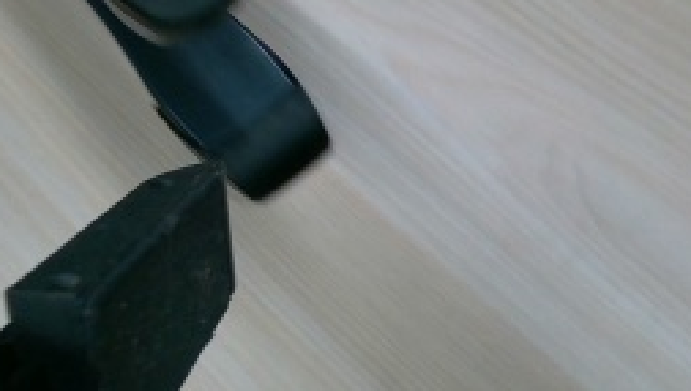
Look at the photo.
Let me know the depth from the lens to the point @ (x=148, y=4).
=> I'd say 158 mm.
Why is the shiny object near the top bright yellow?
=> It isn't yellow; it's dark blue-black.
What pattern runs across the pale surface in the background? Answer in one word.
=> Woodgrain
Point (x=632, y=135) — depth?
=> It's 227 mm away.
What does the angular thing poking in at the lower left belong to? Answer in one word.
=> Gripper
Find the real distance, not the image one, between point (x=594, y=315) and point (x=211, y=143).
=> Around 154 mm.
